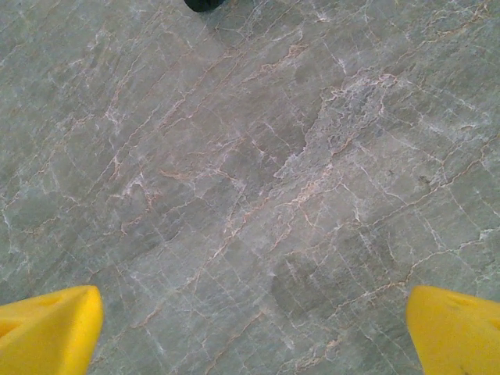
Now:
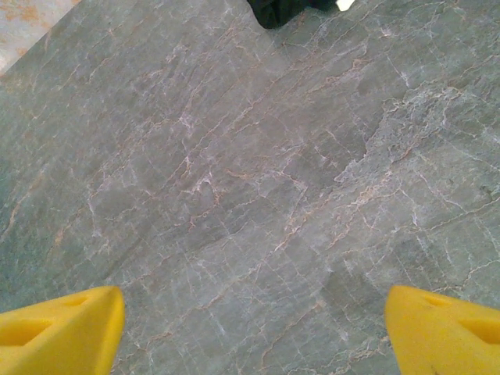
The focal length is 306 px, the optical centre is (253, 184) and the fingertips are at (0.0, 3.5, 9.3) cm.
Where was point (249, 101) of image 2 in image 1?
[181, 92]
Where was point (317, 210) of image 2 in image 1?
[257, 210]
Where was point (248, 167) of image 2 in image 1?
[182, 166]
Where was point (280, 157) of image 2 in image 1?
[216, 153]
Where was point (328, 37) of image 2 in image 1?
[263, 22]
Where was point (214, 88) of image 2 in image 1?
[142, 79]
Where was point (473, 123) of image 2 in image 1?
[410, 111]
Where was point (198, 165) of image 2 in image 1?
[127, 165]
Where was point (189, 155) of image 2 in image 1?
[117, 154]
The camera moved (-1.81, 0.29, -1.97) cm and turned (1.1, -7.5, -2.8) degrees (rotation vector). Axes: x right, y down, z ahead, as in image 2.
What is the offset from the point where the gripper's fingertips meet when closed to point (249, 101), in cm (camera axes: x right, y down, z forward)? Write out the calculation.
Same point in image 1: (181, 92)
Lens distortion: small
Without the rotation = (181, 92) rotated by (-1.1, 7.5, 2.8) degrees = (227, 98)
Parallax in x = 227 − 249 = -22 px
Pixels from centre = 227 − 253 = -26 px
Depth = (focal length × move right − pixels from centre × move ahead) / parallax = (306 × (-1.81) − (-26) × (-1.97)) / (-22) = (-553.86 − 51.22) / (-22) = -605.08 / (-22) = 27.5 cm
Right of the camera = (x − centre x) × depth / focal length = (249 − 253) × 27.5 / 306 = -0.4 cm
Down from the camera = (y − centre y) × depth / focal length = (101 − 184) × 27.5 / 306 = -7.5 cm
From the fingertips = (right, down, depth) − fingertips = (-0.4, -7.5, 27.5) − (0.0, 3.5, 9.3) = (-0.4, -11.0, 18.2) cm
Between the fingers? no
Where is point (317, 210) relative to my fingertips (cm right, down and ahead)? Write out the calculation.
Same point in image 1: (257, 210)
Lens distortion: small
Without the rotation = (257, 210) rotated by (-1.1, 7.5, 2.8) degrees = (296, 217)
Parallax in x = 296 − 317 = -21 px
Pixels from centre = 296 − 253 = 43 px
Depth = (focal length × move right − pixels from centre × move ahead) / parallax = (306 × (-1.81) − 43 × (-1.97)) / (-21) = (-553.86 − (-84.71)) / (-21) = -469.15 / (-21) = 22.3 cm
Right of the camera = (x − centre x) × depth / focal length = (317 − 253) × 22.3 / 306 = 4.7 cm
Down from the camera = (y − centre y) × depth / focal length = (210 − 184) × 22.3 / 306 = 1.9 cm
From the fingertips = (right, down, depth) − fingertips = (4.7, 1.9, 22.3) − (0.0, 3.5, 9.3) = (4.7, -1.6, 13.0) cm
Between the fingers? no
